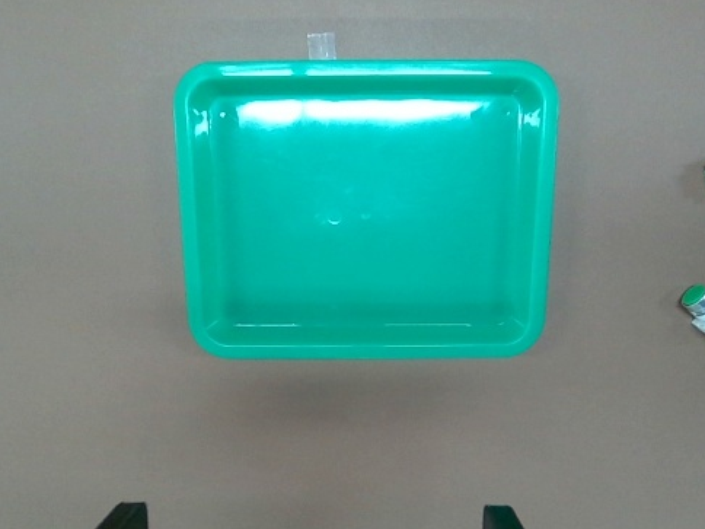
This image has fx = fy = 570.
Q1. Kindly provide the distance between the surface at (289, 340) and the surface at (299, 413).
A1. approximately 0.088 m

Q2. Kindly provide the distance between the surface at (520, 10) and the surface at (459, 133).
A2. approximately 0.116 m

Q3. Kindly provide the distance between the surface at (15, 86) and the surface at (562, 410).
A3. approximately 0.609 m

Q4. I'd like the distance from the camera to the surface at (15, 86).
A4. approximately 0.520 m

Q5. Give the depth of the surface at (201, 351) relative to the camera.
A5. approximately 0.558 m

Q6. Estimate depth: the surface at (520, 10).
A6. approximately 0.511 m

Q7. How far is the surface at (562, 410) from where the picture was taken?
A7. approximately 0.568 m

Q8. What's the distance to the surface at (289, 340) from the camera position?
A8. approximately 0.531 m

